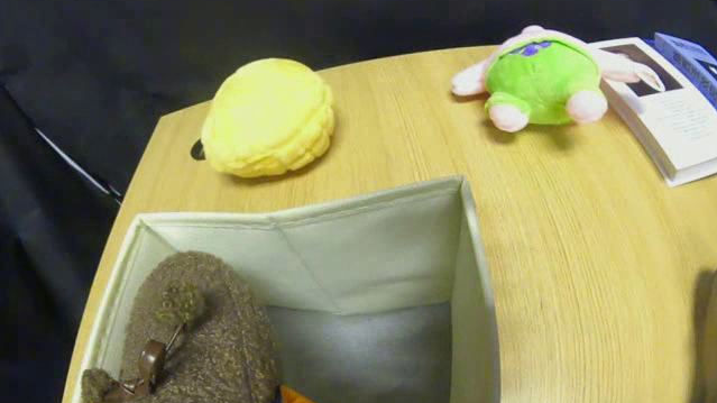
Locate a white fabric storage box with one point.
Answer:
(474, 305)

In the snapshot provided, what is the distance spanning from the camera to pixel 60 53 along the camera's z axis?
1.550ft

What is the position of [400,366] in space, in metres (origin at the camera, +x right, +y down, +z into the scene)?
(0.039, 0.144, 0.261)

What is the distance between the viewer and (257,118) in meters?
0.371

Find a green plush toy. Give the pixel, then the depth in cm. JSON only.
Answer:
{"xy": [542, 82], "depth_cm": 31.7}

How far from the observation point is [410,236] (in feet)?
0.649

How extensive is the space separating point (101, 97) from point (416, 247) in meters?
0.700

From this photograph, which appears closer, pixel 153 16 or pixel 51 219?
pixel 153 16

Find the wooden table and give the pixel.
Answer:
(587, 269)

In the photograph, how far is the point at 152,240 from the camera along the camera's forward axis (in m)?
0.200

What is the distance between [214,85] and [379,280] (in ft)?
1.807

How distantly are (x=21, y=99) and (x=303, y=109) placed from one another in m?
0.655

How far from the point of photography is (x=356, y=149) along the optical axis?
1.478ft

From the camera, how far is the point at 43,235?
0.556m

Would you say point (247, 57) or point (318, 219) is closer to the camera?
point (318, 219)

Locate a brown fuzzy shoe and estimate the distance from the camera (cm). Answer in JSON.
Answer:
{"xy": [195, 360], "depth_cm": 11.0}

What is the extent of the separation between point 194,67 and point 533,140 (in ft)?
1.819

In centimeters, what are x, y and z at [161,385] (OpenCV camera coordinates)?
(-6.3, 7.1, 9.6)

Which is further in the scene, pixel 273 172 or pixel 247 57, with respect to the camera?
pixel 247 57

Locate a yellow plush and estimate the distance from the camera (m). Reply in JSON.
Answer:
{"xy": [267, 116], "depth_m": 0.372}

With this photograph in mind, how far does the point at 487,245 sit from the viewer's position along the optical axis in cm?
33.1

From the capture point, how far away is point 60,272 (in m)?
0.583
